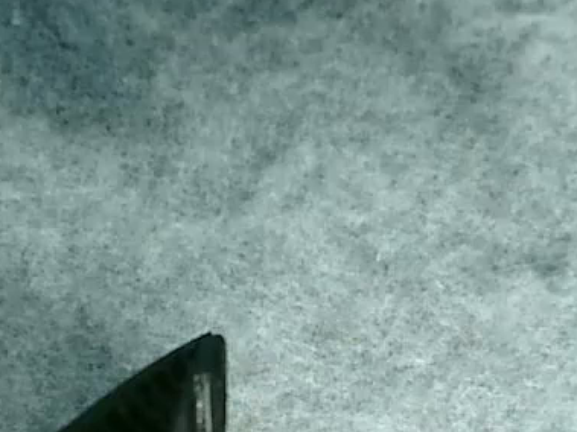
What distance separates the spot at [565, 336] from the camera?
Options: 301 mm | 174 mm
174 mm
What is the true 3D distance from the spot at [340, 154] to the spot at [341, 352]?
Options: 53 mm | 36 mm
53 mm
Range to the spot at [516, 180]?
Options: 422 mm | 257 mm | 157 mm
157 mm
hey which is further back, the spot at [218, 17] or the spot at [341, 352]
Options: the spot at [218, 17] | the spot at [341, 352]
the spot at [341, 352]
How far away from the viewer does the spot at [340, 154] sit?
Options: 154 mm | 81 mm
154 mm
What's the depth to the spot at [151, 263]?
Options: 163 mm | 320 mm
163 mm
